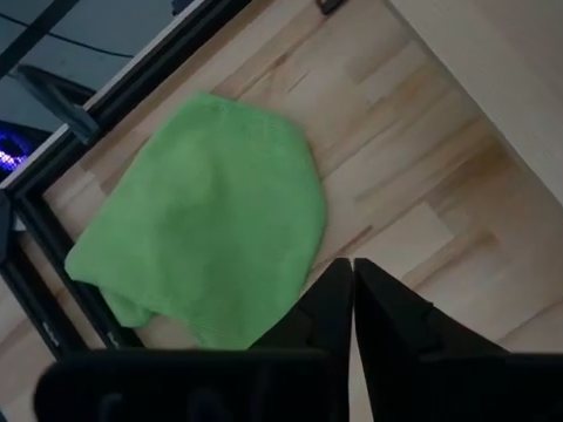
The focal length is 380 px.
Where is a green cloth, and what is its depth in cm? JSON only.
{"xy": [194, 251], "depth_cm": 32.7}
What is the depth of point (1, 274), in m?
0.385
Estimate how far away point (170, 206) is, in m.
0.336
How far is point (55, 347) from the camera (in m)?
0.382
